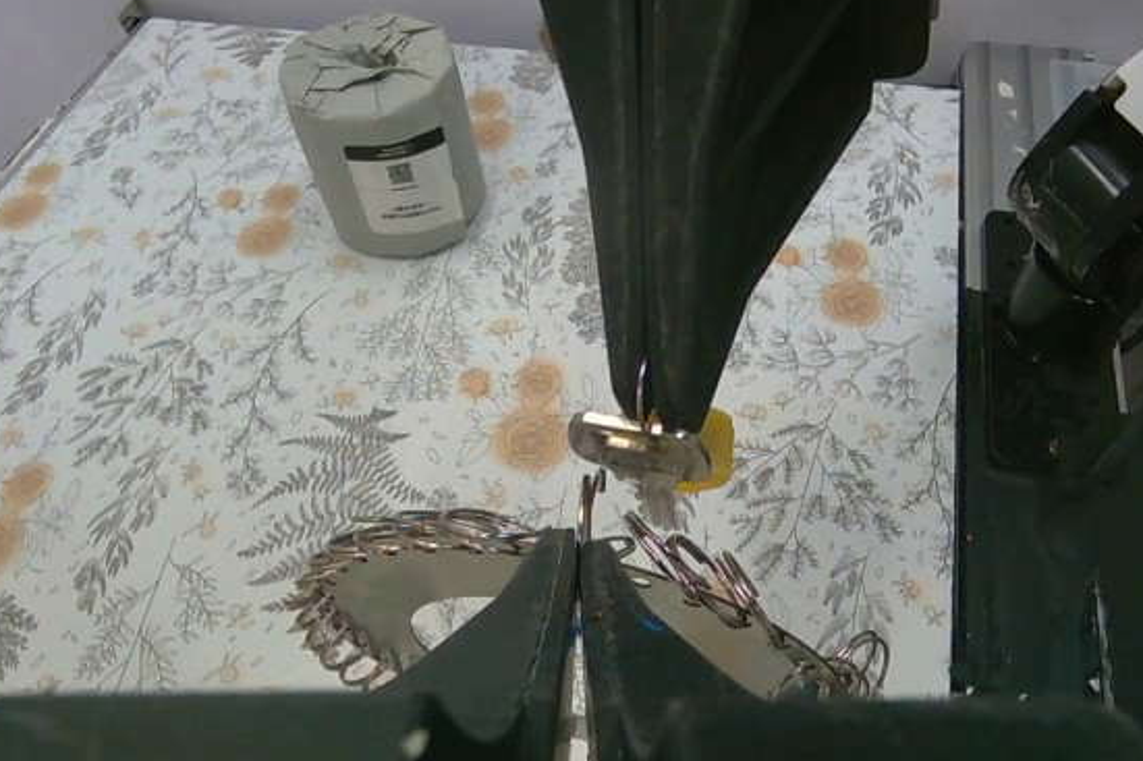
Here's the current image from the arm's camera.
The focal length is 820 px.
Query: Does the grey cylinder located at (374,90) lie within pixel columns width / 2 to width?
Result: no
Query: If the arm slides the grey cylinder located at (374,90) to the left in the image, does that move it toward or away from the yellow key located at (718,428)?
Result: away from
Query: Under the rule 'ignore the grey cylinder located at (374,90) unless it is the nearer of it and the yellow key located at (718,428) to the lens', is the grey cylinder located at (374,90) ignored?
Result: yes
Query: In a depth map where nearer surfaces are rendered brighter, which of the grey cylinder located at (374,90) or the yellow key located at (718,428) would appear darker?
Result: the grey cylinder
